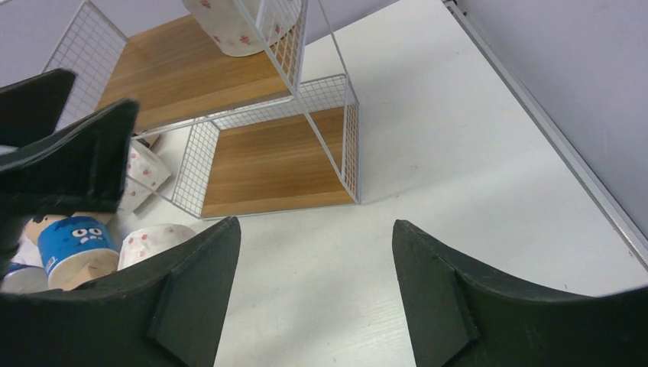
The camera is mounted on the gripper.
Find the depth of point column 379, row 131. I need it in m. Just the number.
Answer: 0.560
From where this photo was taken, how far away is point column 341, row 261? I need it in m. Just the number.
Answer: 0.484
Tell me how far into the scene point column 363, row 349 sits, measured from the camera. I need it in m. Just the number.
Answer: 0.423
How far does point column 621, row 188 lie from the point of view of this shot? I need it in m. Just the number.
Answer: 0.397
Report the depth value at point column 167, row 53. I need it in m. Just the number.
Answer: 0.425
